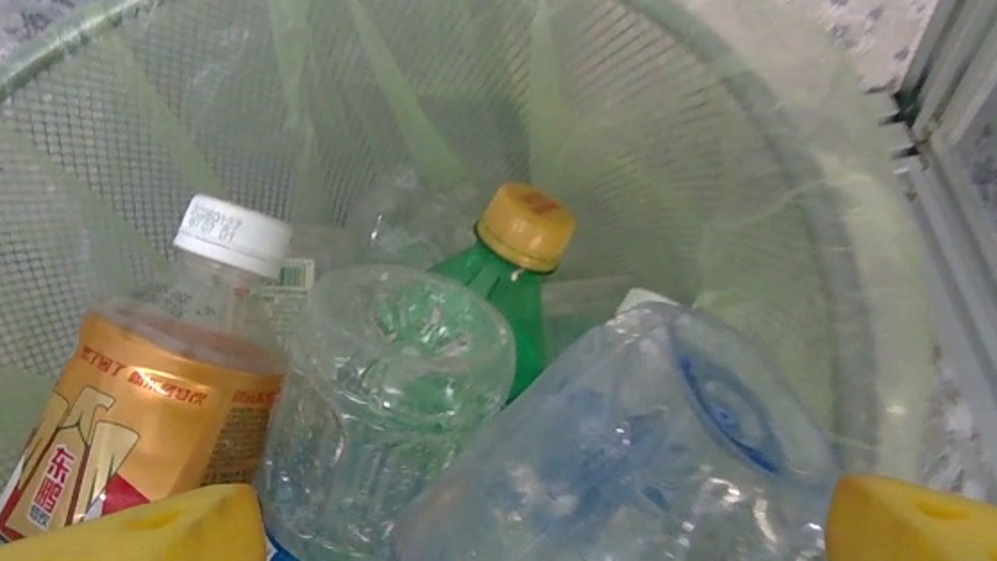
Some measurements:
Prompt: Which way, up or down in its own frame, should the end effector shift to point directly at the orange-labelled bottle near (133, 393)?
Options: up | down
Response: down

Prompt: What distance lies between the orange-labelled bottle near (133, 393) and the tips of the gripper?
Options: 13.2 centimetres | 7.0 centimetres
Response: 13.2 centimetres

